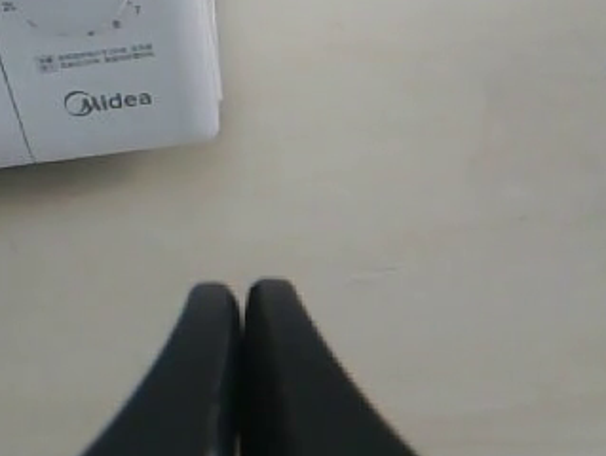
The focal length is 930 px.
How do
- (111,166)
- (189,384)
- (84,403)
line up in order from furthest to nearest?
(111,166), (84,403), (189,384)

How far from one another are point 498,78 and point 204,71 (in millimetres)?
148

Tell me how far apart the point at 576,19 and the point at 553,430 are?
0.787 feet

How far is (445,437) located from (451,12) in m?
0.254

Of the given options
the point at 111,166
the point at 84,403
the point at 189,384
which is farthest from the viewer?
the point at 111,166

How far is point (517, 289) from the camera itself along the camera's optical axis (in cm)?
34.9

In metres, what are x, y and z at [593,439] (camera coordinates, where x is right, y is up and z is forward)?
(0.088, -0.063, 0.305)

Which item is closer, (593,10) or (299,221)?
(299,221)

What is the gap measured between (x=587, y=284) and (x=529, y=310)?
25 millimetres

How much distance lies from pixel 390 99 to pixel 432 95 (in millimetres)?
19

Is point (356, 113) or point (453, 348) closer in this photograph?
point (453, 348)

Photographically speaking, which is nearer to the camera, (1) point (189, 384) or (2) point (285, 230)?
(1) point (189, 384)

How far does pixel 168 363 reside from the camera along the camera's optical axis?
0.096 m

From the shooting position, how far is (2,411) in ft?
1.075

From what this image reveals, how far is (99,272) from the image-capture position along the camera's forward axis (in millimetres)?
370

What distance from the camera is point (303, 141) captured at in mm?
419

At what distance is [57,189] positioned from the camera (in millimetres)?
409

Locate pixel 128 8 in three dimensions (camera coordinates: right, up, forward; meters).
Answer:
(-0.066, 0.082, 0.343)

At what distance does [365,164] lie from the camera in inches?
15.90

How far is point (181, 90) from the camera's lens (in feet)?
1.227

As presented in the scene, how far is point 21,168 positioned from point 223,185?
96 mm

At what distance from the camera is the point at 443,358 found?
330 millimetres

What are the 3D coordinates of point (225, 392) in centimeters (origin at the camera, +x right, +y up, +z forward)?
(-0.7, -1.5, 9.2)
